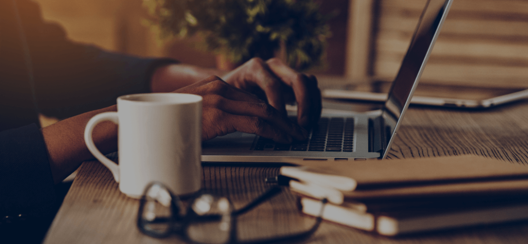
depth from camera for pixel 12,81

Roughly 106.5 centimeters from the viewpoint.

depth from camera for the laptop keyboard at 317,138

Roughly 74.2 centimeters from the viewpoint.

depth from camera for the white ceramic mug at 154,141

Roughly 51.5 centimeters from the viewpoint.

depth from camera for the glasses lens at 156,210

Roughly 51.3 centimeters from the viewpoint.

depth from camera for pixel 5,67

Roughly 106.8 centimeters from the viewpoint.

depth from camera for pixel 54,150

Roughly 64.1 centimeters from the viewpoint.

